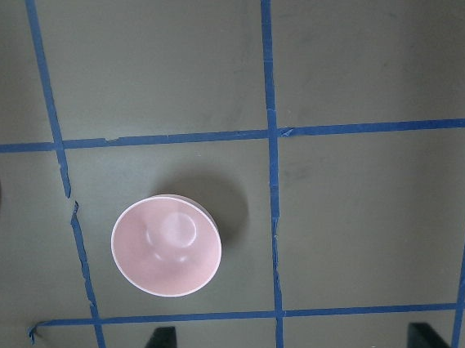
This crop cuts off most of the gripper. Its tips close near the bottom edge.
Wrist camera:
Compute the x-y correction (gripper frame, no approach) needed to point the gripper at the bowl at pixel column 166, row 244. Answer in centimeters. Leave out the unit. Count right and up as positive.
[-13.2, -3.2]
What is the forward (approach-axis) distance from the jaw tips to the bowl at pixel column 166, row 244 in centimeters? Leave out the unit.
30.3
